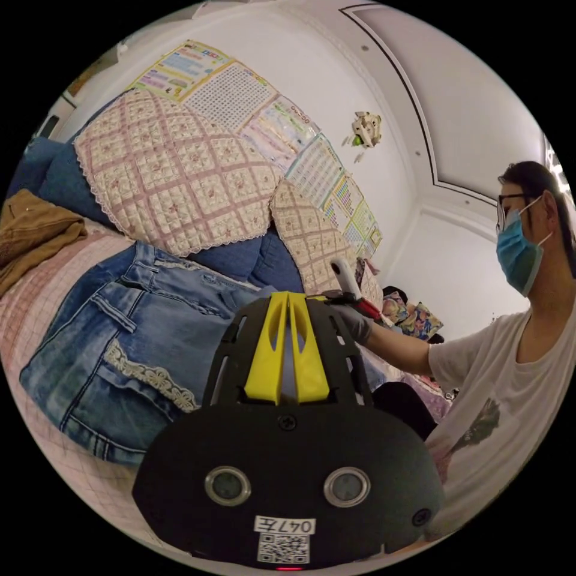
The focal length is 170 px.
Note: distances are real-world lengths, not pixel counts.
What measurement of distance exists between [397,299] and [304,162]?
10.220ft

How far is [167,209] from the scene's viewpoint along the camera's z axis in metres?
0.60

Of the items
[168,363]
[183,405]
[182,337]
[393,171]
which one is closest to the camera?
[183,405]

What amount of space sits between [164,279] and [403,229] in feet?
16.04

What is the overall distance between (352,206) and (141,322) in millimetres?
2793

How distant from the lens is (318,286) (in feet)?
4.75

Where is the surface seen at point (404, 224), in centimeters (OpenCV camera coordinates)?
(300.4, -177.6, 360.8)

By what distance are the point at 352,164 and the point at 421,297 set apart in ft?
10.25

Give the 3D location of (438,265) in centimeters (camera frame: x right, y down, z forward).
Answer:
(349.4, -63.4, 298.7)

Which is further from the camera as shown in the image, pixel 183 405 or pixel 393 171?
pixel 393 171

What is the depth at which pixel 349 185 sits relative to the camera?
2.09 m

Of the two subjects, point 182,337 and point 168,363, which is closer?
point 168,363

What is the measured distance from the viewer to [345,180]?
79.06 inches

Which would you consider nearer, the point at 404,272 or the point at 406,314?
the point at 406,314

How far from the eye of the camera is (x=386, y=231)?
3252mm

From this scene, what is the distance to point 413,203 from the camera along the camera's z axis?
351.6cm

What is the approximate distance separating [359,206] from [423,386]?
268.2 centimetres

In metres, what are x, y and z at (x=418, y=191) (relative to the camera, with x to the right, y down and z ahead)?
(3.514, -2.741, 3.284)

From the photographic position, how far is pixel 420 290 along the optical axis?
3.19 m

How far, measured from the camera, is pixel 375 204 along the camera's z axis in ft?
8.60

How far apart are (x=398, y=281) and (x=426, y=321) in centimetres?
125.6

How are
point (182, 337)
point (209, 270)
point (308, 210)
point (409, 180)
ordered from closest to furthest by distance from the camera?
point (182, 337), point (209, 270), point (308, 210), point (409, 180)

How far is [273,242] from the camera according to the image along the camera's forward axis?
1.17m
